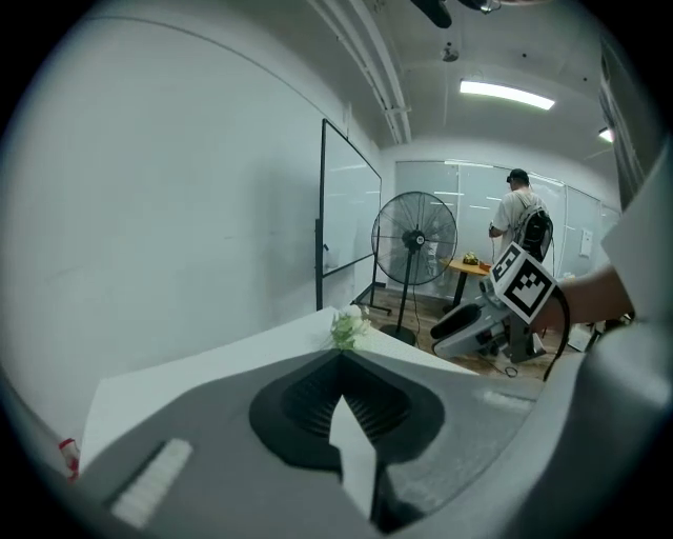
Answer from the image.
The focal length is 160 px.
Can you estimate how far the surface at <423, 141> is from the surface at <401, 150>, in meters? Around 0.404 meters.
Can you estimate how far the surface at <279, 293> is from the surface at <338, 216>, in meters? Around 0.620 meters.
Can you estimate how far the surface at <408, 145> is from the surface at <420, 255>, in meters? Around 2.225 meters.
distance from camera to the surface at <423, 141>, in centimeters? Around 200.7 centimeters.
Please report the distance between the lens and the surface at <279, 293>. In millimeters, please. Around 1002 millimeters.
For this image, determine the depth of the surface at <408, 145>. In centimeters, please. Around 213.8 centimeters.
